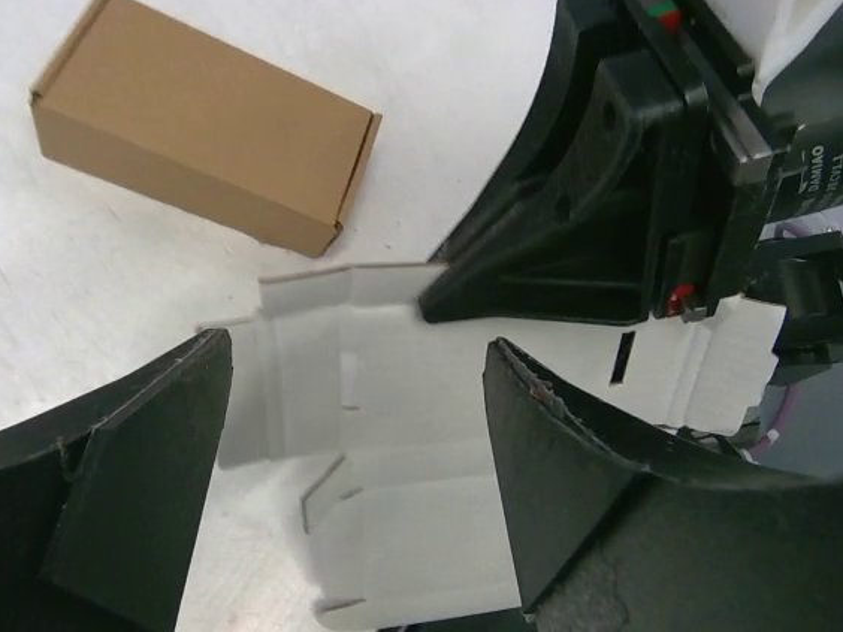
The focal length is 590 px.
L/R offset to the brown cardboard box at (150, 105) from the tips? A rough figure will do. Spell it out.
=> Five inches left.
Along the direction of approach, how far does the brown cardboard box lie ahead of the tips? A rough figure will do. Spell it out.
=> Eight inches.
